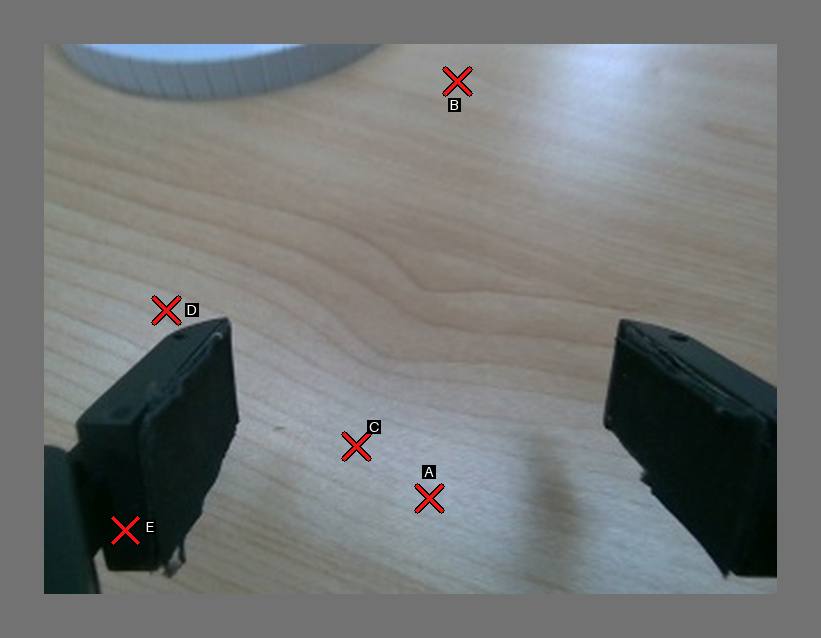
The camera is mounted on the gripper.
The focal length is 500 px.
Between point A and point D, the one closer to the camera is point A.
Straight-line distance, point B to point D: 0.142 meters.
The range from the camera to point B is 0.200 meters.
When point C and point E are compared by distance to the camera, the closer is point E.
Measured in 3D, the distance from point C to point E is 0.065 meters.
